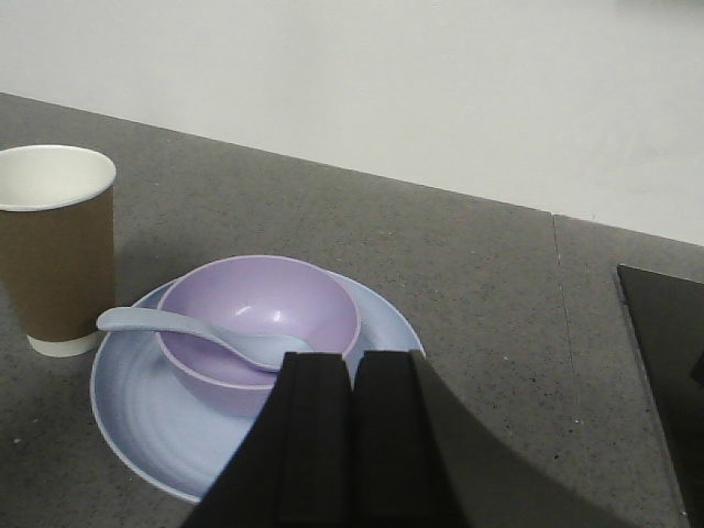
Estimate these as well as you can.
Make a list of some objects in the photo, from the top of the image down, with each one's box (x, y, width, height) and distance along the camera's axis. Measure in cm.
1. brown paper cup: [0, 145, 117, 211], 32.3 cm
2. purple bowl: [156, 255, 205, 161], 41.4 cm
3. black stovetop: [618, 265, 86, 262], 51.6 cm
4. light blue plate: [90, 274, 332, 229], 32.9 cm
5. light blue spoon: [97, 307, 217, 65], 38.7 cm

